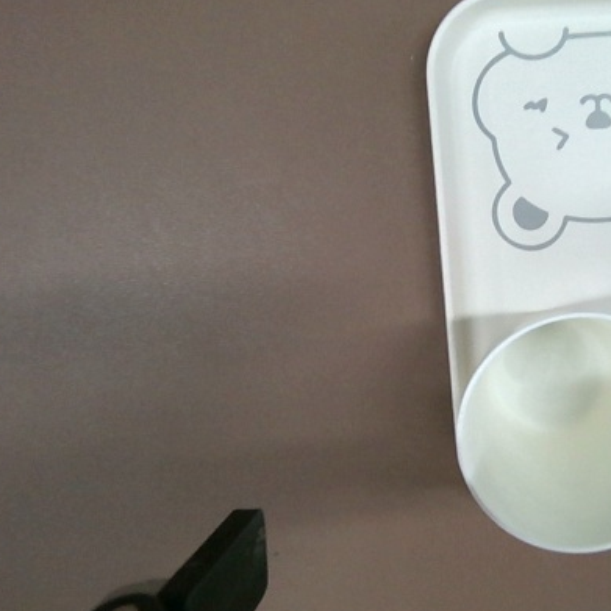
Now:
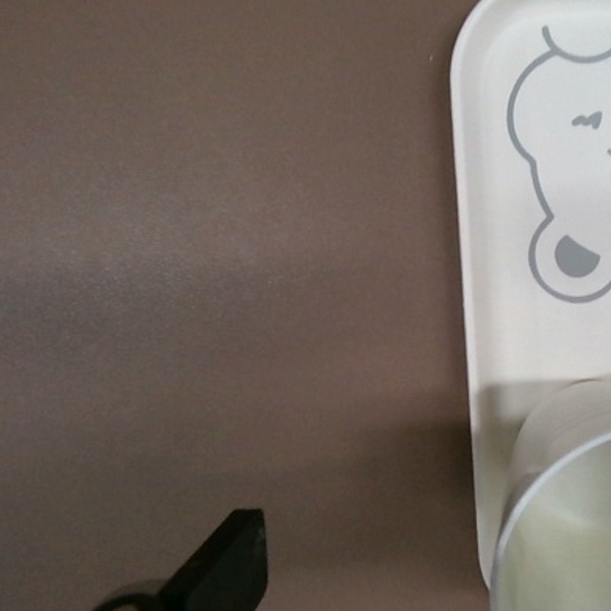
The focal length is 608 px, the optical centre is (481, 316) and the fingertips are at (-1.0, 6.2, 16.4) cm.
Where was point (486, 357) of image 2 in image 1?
[460, 295]
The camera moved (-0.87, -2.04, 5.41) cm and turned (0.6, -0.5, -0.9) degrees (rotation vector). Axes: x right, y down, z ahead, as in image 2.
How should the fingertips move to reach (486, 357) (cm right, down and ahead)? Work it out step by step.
In image 1: (460, 295)
Lens distortion: small
With the camera's turn undone = (460, 295) rotated by (-0.6, 0.5, 0.9) degrees = (466, 301)
Parallax in y = 301 − 357 = -56 px
Pixels from centre = 301 − 316 = -15 px
Depth = (focal length × move down − pixels from centre × move ahead) ÷ parallax = (608 × (-2.04) − (-15) × 5.41) ÷ (-56) = (-1240.32 − (-81.15)) ÷ (-56) = -1159.17 ÷ (-56) = 20.7 cm
Right of the camera = (x − centre x) × depth ÷ focal length = (486 − 481) × 20.7 ÷ 608 = 0.2 cm
Down from the camera = (y − centre y) × depth ÷ focal length = (357 − 316) × 20.7 ÷ 608 = 1.4 cm
Offset = (right, down, depth) − fingertips = (0.2, 1.4, 20.7) − (-1.0, 6.2, 16.4) = (1.2, -4.8, 4.3) cm
Between the fingers? no
